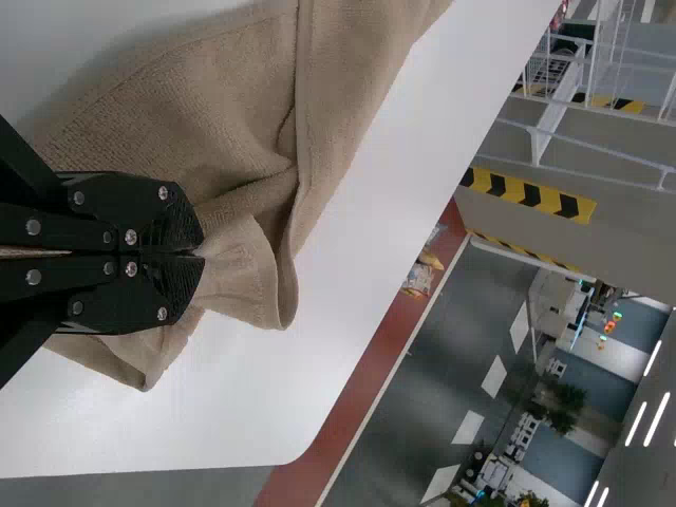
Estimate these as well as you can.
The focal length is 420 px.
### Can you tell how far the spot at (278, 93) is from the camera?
Depth: 27.2 centimetres.

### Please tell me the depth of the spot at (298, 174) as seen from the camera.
Depth: 28.5 centimetres.

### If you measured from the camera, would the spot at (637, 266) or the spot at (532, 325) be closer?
It's the spot at (637, 266).

